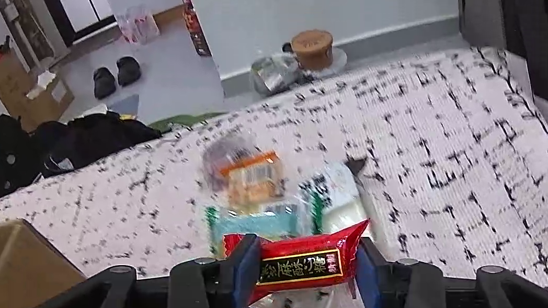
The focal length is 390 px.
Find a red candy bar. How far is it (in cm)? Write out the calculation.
Pixel: (321, 259)
Endpoints: (305, 237), (314, 287)
Size in the image = √((314 − 305)² + (287 − 237)²) = 51 px
True size ≈ 1.8 cm
Distance = focal length × true size ÷ size in the image = 390 × 1.8 ÷ 51 = 13.8 cm
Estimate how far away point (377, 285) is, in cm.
9.3
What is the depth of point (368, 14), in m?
1.339
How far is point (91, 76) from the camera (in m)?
2.074
